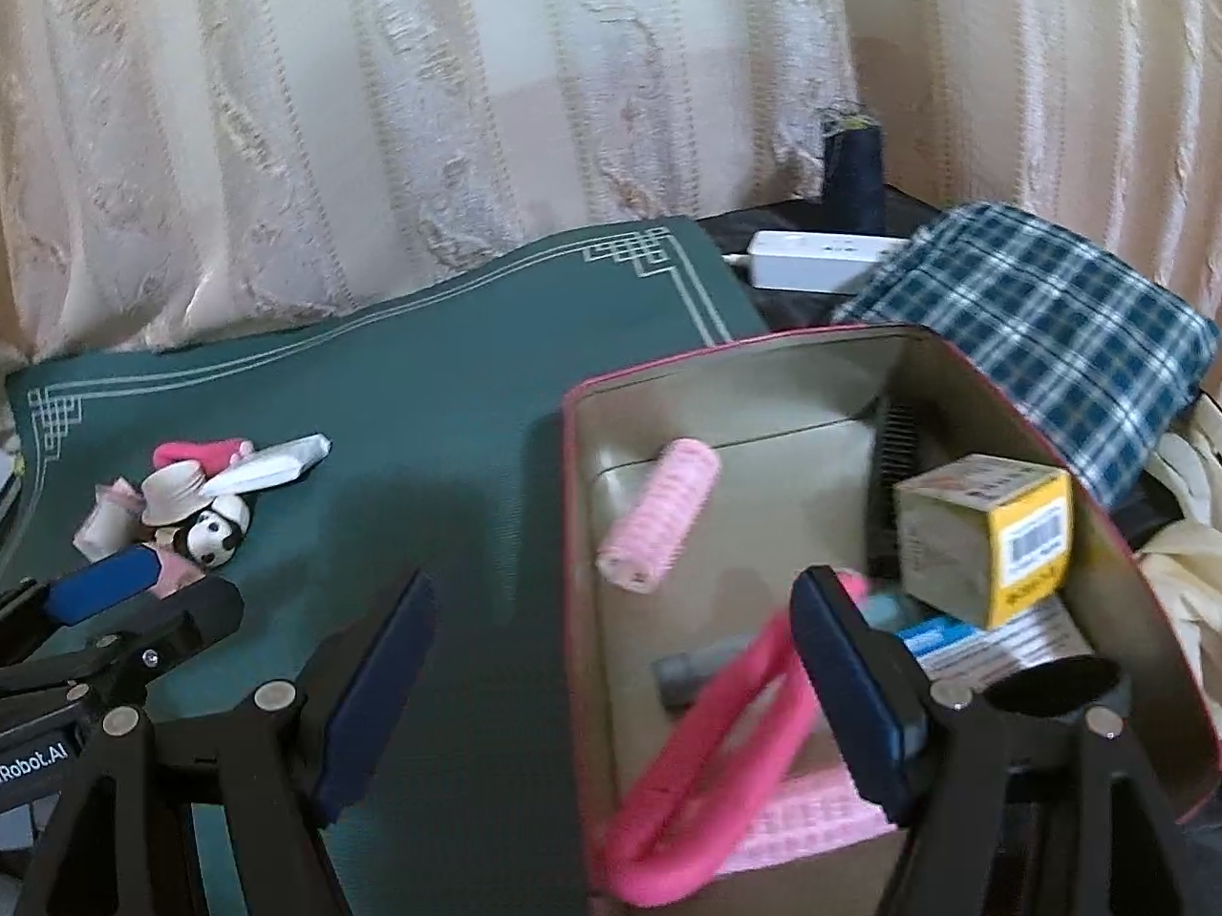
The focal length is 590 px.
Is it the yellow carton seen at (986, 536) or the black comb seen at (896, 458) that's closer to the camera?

The nearer one is the yellow carton.

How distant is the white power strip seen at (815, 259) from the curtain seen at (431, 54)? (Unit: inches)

They're about 12.6 in apart.

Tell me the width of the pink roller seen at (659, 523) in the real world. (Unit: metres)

0.027 m, roughly.

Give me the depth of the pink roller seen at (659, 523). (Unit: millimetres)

Approximately 234 mm.

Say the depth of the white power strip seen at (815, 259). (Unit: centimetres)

Roughly 39.0 cm from the viewpoint.

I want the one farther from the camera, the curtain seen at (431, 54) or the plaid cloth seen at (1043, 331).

The farther one is the curtain.

